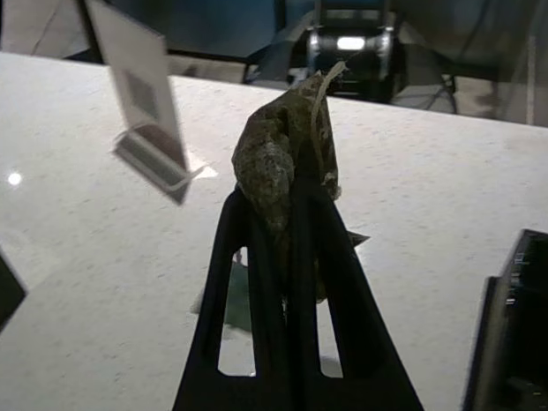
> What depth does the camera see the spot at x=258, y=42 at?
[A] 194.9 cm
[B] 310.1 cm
[A] 194.9 cm
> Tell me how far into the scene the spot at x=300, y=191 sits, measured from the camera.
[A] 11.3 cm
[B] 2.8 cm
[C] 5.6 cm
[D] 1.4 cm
[A] 11.3 cm
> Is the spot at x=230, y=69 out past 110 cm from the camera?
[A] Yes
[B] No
[A] Yes
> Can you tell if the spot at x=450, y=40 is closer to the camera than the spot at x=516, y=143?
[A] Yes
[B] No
[B] No
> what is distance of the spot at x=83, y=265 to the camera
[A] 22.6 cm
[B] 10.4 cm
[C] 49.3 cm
[C] 49.3 cm
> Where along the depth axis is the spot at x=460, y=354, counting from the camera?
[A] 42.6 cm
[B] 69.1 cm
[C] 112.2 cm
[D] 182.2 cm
[A] 42.6 cm
